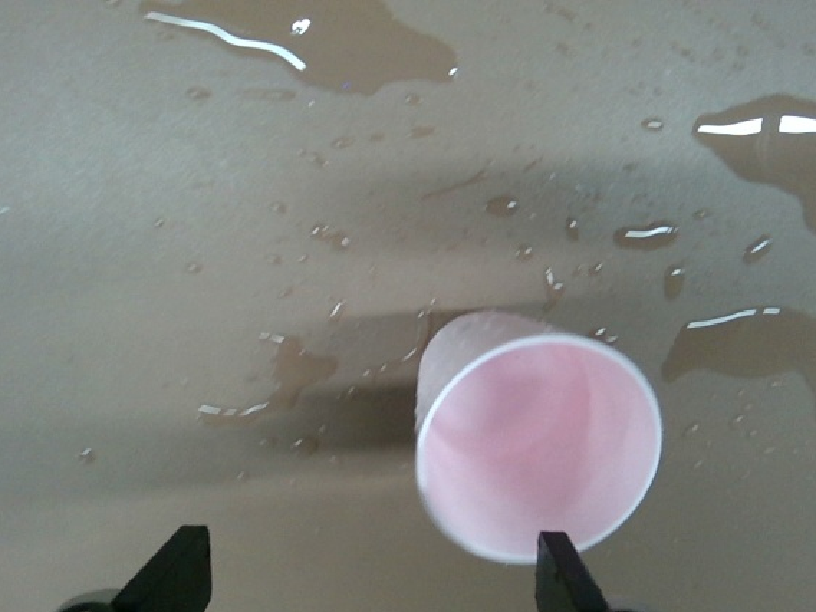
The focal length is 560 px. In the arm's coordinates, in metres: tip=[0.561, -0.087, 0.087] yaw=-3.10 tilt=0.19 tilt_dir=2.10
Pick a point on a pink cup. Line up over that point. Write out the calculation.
Pink cup: pixel (540, 434)
Going straight down, the gripper lands at: (368, 435)
Error right in the image ≈ 0.073 m
Error up in the image ≈ 0.006 m
Image right, in the arm's axes = (cos(yaw), sin(yaw)) = (cos(-3.10), sin(-3.10)) = (-0.999, -0.042)
Image up, in the arm's axes = (-sin(yaw), cos(yaw)) = (0.042, -0.999)
Move = error right × image right + error up × image up = 0.073 × (-0.999, -0.042) + 0.006 × (0.042, -0.999) = (-0.073, -0.009) m
Goal = tip + move = (0.561, -0.087) + (-0.073, -0.009) = (0.488, -0.096) m
Length of the move = √((-0.073)² + (-0.009)²) = 0.074 m
Already lined up (within 0.02 m)? 0.074 ≥ 0.02, so no
